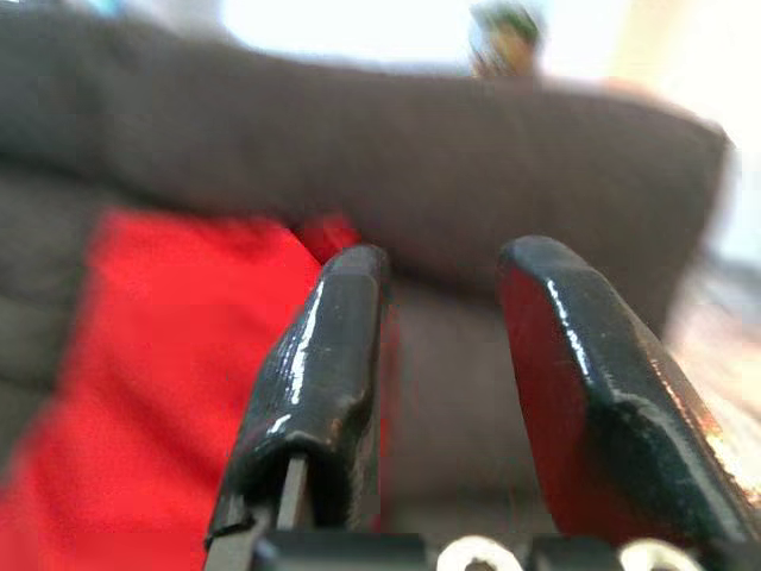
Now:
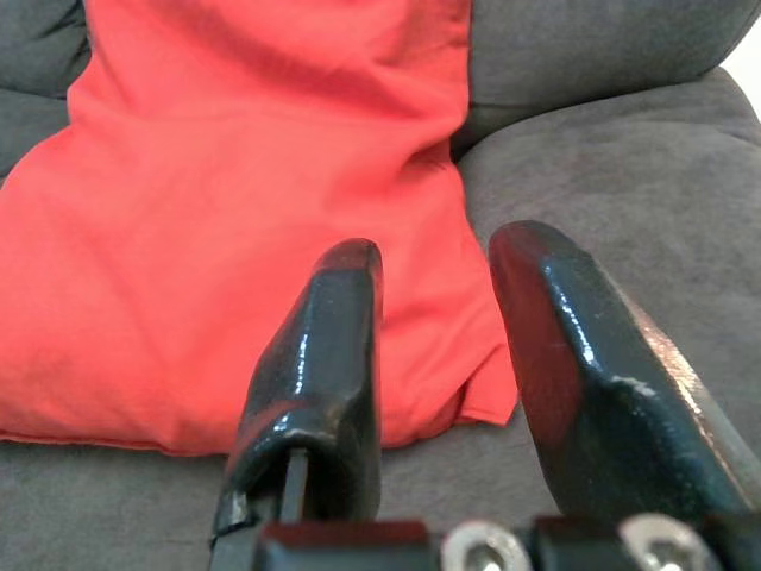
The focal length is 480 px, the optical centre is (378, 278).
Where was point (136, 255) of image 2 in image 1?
out of view
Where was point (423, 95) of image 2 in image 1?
hidden
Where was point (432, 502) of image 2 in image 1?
out of view
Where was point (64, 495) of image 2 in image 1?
out of view
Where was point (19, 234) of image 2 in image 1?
out of view
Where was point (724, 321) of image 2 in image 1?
out of view
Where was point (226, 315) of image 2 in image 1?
out of view
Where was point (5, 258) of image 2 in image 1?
out of view
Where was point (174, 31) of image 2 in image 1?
[103, 432]
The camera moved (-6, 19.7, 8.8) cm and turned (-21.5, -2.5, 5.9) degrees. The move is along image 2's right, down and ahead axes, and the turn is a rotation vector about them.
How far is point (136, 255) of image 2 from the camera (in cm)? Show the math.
Same point in image 1: out of view, so can't triangulate
Estimated depth: about 25.1 cm
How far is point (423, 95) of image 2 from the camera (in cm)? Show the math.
Same point in image 1: hidden, so can't triangulate
Estimated depth: about 36.3 cm
